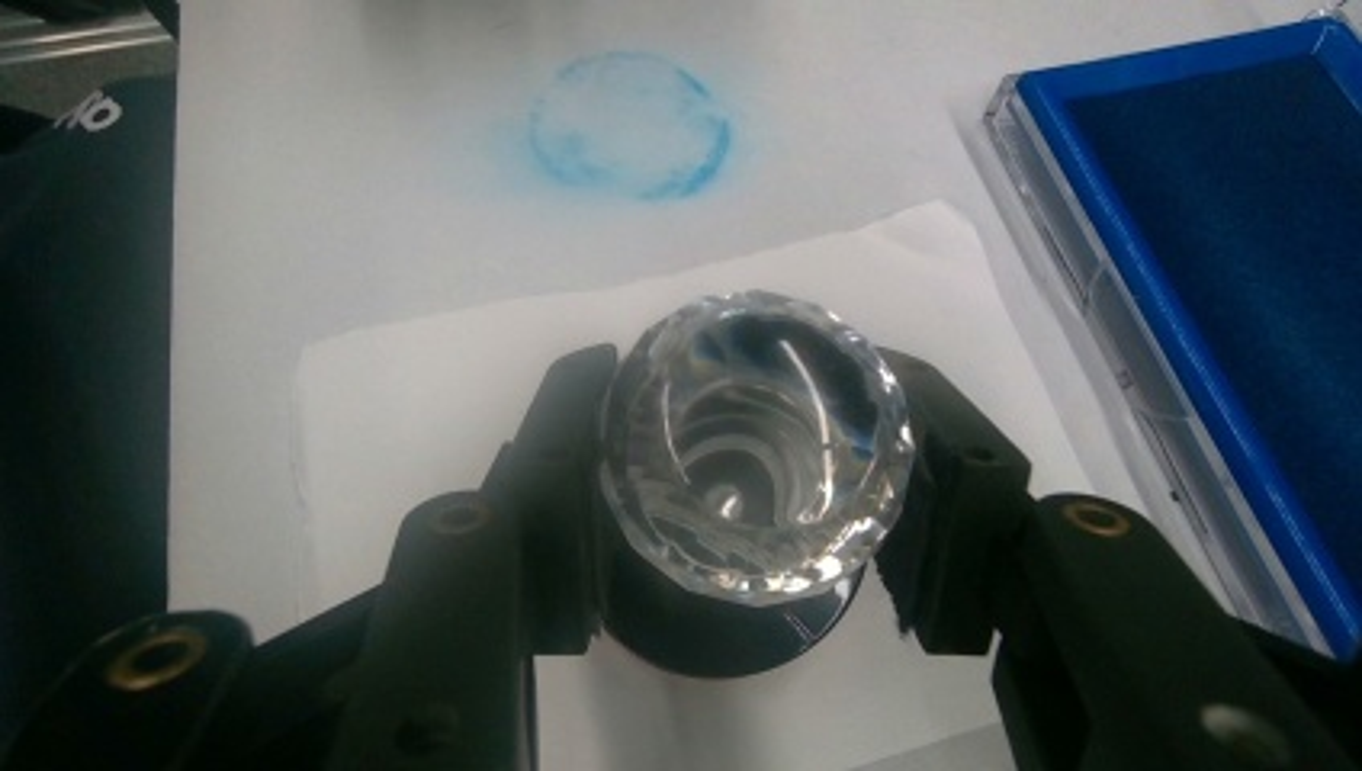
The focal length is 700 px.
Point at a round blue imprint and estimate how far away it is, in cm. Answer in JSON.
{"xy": [627, 120], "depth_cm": 17.0}
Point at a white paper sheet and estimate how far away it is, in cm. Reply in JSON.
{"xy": [419, 387], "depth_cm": 14.3}
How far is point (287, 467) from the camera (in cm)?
13.6
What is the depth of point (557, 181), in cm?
16.3
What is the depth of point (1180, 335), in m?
0.14
